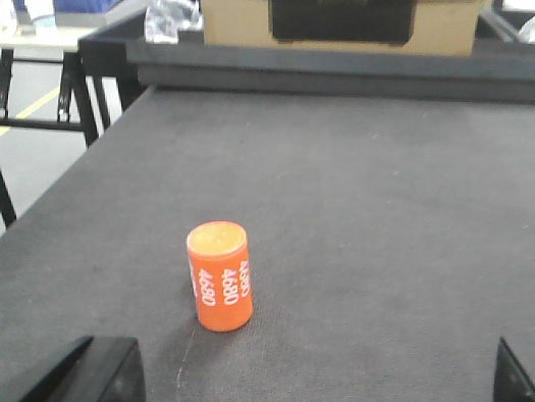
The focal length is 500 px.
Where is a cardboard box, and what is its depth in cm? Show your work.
Location: (440, 30)
Edge pixels: (205, 28), (475, 28)
Span in the image = 475 - 205 = 270 px
Physical span ≈ 46.1 cm
Depth = focal length * physical span / span in the image = 500 * 46.1 / 270 = 85.4 cm
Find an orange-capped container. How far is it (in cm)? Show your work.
Location: (218, 254)
Edge pixels: (214, 221), (224, 331)
Span in the image = sqrt((224 - 214)^2 + (331 - 221)^2) = 110 px
Physical span ≈ 9.0 cm
Depth = focal length * physical span / span in the image = 500 * 9.0 / 110 = 40.9 cm
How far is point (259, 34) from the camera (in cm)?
86.4
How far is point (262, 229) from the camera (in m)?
0.545
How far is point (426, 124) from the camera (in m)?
0.800
